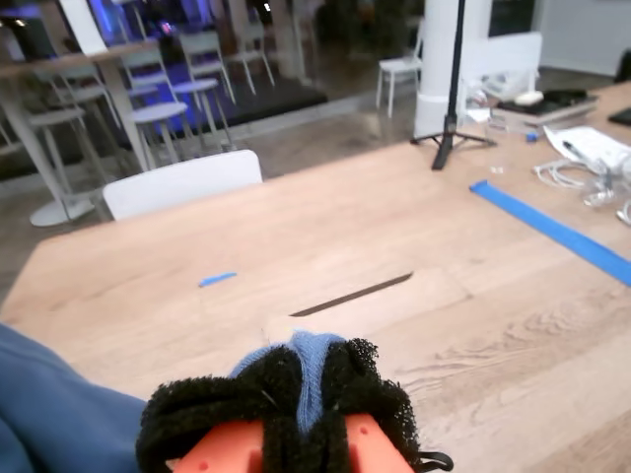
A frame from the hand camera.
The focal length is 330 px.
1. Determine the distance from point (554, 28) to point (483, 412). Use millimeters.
5594mm
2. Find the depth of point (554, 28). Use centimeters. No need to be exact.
410cm
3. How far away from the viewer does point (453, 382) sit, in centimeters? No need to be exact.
41cm
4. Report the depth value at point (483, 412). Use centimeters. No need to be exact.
38cm
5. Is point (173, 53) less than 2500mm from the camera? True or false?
False
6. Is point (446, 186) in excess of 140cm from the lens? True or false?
False
